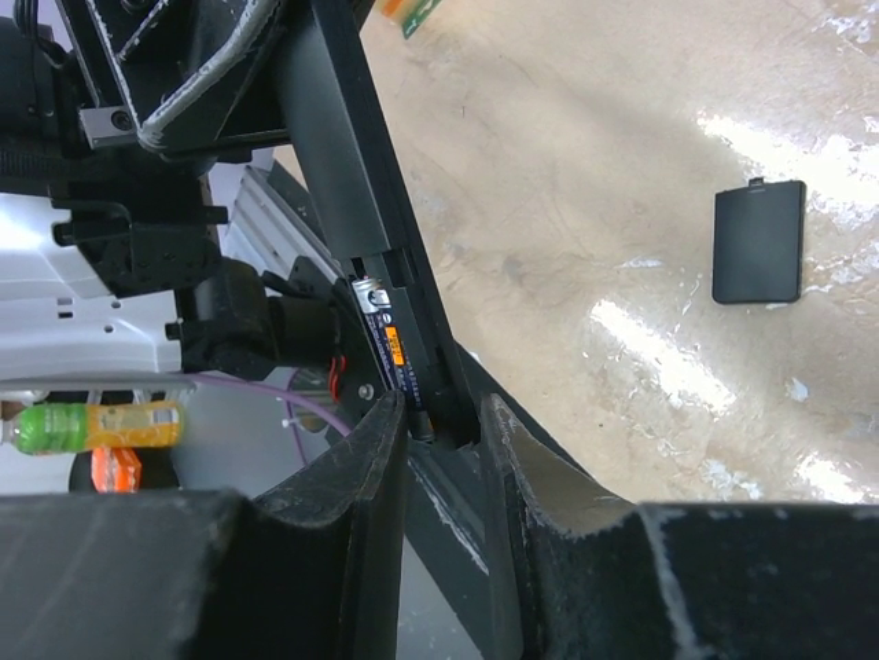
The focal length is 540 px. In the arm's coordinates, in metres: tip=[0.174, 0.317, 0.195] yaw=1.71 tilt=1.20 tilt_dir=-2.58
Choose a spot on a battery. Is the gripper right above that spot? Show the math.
Battery: at (374, 299)
Where the gripper would land: (706, 409)
Error right in the picture ≈ 0.000 m
Error up in the picture ≈ 0.025 m
Picture right, in the arm's axes = (cos(yaw), sin(yaw)) = (cos(1.71), sin(1.71)) = (-0.139, 0.990)
Picture up, in the arm's axes = (-sin(yaw), cos(yaw)) = (-0.990, -0.139)
Move = error right * picture right + error up * picture up = 0.000 * (-0.139, 0.990) + 0.025 * (-0.990, -0.139) = (-0.025, -0.003) m
Target = tip + move = (0.174, 0.317) + (-0.025, -0.003) = (0.149, 0.314) m
Distance to move = sqrt((-0.025)^2 + (-0.003)^2) = 0.025 m
Lined up (within 0.02 m)? 0.025 >= 0.02, so no
